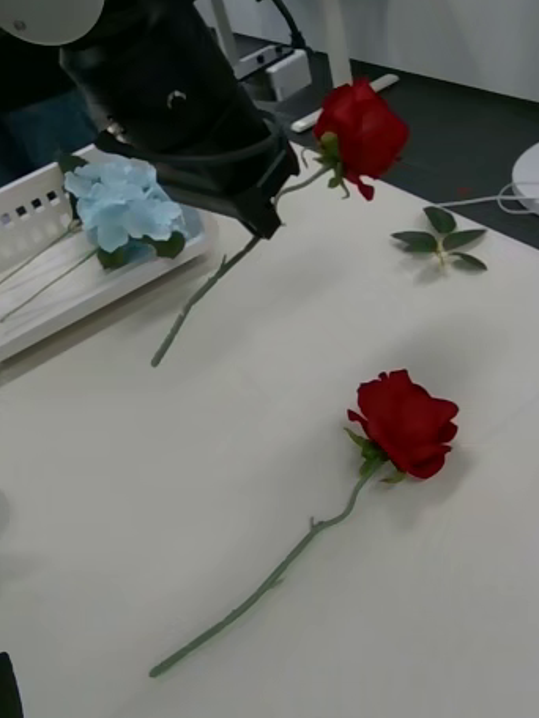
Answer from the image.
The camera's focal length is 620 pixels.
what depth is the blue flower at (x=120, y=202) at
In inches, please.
28.8 in
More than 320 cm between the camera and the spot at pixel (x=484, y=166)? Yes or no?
no
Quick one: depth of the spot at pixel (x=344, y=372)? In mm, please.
619 mm
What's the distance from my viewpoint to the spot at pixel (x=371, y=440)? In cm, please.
52.6 cm
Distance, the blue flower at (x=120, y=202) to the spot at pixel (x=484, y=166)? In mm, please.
1831 mm
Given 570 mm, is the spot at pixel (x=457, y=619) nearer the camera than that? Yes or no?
yes
